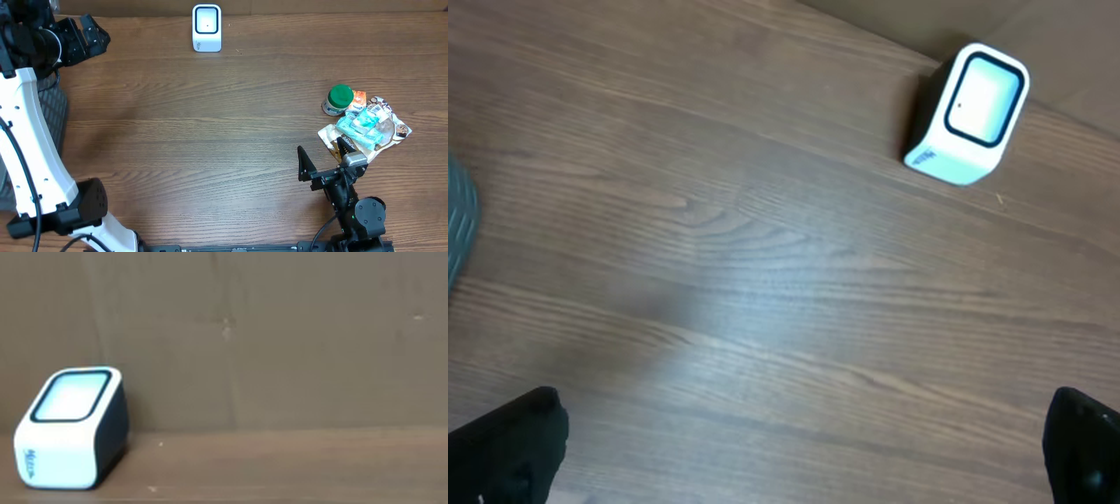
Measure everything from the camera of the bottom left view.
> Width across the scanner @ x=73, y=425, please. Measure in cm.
11.6 cm
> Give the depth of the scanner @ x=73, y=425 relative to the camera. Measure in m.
0.560 m
